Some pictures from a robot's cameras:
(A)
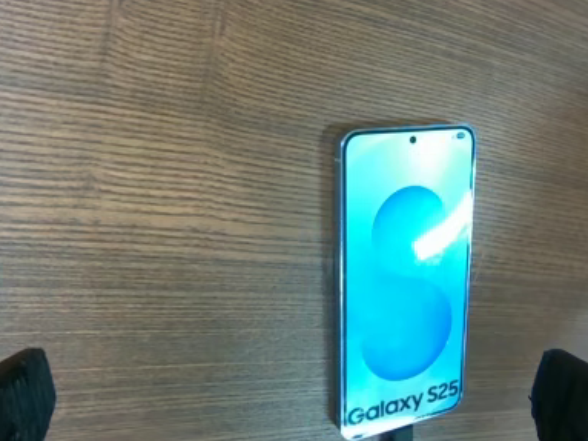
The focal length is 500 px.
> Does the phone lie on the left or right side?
right
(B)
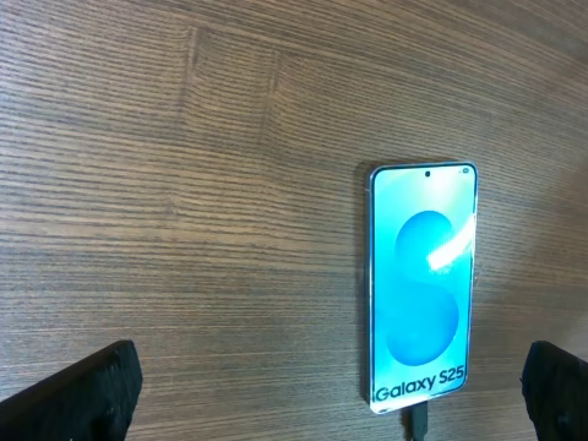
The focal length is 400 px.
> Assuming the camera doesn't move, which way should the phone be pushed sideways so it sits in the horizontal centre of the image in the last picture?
left
